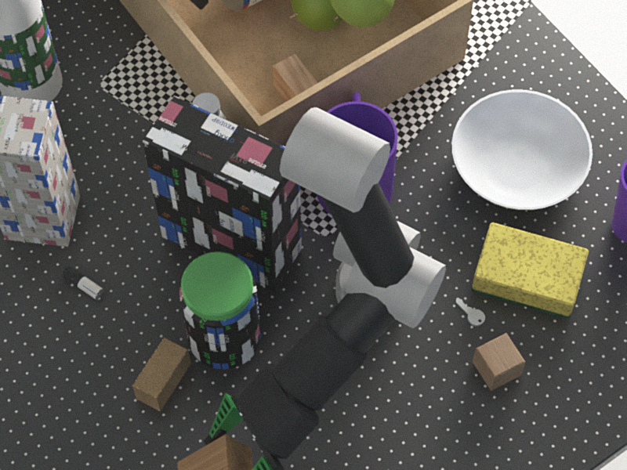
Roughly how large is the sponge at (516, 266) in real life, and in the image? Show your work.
Real size ≈ 11.2 cm
Edge pixels: (480, 256), (579, 284)
Size in the image = √((579 - 480)² + (284 - 256)²) = 103 px
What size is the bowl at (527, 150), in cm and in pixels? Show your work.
Real size ≈ 16.0 cm
Edge pixels: (452, 150), (591, 150)
Size in the image = 591 - 452 = 139 px
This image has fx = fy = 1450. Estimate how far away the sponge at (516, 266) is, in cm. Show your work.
Distance from the camera = focal length × real size / size in the image = 1450 × 11.2 / 103 = 157.7 cm
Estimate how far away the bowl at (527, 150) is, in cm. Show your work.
Distance from the camera = focal length × real size / size in the image = 1450 × 16.0 / 139 = 166.9 cm
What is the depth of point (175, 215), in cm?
159.4
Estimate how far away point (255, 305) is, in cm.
150.4
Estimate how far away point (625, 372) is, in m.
1.585
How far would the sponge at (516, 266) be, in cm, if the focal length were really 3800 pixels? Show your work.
Distance from the camera = focal length × real size / size in the image = 3800 × 11.2 / 103 = 413.2 cm
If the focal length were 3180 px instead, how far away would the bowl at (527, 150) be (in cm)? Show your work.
Distance from the camera = focal length × real size / size in the image = 3180 × 16.0 / 139 = 366.0 cm
